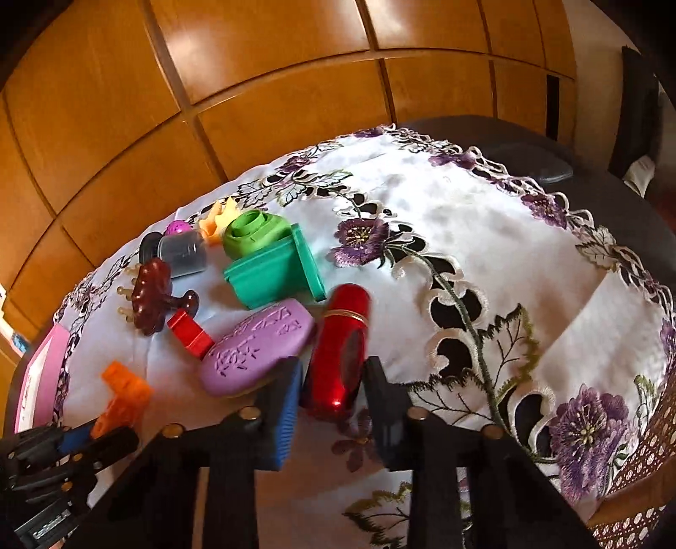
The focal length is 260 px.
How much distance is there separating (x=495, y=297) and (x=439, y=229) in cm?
7.7

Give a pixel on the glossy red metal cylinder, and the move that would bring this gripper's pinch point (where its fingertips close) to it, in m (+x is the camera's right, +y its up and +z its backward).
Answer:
(340, 351), offset (0.003, 0.012, 0.016)

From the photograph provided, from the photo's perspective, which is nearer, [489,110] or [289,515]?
[289,515]

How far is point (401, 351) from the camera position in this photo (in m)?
0.130

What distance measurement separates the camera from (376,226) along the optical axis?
0.672ft

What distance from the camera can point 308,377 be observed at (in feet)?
0.354

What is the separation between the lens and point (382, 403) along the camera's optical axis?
0.084 metres

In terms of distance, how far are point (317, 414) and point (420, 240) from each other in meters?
0.140

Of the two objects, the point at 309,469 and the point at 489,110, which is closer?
the point at 309,469

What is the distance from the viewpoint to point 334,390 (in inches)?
3.97

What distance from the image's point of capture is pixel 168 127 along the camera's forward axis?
0.328m

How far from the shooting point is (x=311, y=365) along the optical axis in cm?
11.1

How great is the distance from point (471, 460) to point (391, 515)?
0.157 feet

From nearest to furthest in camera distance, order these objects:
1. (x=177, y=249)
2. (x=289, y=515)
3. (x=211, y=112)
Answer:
(x=289, y=515)
(x=177, y=249)
(x=211, y=112)

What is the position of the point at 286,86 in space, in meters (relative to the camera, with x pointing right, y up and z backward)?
(-0.085, 0.387, -0.360)

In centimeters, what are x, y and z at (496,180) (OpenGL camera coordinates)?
(17.9, 12.5, -22.1)

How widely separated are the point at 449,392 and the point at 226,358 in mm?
111

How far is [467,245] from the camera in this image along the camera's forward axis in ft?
0.550
